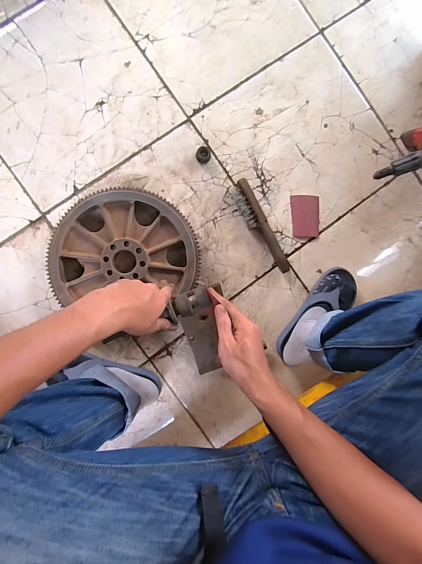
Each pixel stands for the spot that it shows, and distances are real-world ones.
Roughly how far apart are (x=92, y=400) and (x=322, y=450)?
1.050ft

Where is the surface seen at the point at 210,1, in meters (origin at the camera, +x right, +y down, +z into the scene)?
(-0.001, -0.657, 0.642)

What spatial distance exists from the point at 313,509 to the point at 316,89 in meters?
0.825

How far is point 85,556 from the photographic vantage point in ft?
0.759

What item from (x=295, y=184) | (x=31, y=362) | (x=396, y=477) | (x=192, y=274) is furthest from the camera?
(x=295, y=184)

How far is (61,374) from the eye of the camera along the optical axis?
0.563 m

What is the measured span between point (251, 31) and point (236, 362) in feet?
2.472

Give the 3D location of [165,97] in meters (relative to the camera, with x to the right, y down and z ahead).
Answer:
(-0.106, -0.427, 0.636)

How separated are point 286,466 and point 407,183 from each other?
2.331ft

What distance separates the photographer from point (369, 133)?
2.236 feet

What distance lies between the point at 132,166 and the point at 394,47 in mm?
707

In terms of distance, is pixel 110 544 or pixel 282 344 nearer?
pixel 110 544

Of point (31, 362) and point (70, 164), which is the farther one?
point (70, 164)

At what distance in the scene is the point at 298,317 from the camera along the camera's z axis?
63.0 centimetres

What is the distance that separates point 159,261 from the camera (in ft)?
1.978

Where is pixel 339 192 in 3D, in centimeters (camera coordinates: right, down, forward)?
(31.7, -21.9, 67.4)

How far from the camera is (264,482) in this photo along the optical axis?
35.3cm

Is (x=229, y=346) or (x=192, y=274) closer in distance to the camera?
(x=229, y=346)

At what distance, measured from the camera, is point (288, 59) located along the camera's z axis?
0.661m

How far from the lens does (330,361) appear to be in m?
0.475

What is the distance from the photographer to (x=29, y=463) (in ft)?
0.788

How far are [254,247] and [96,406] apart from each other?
1.497 ft

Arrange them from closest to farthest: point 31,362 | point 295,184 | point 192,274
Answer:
point 31,362 → point 192,274 → point 295,184
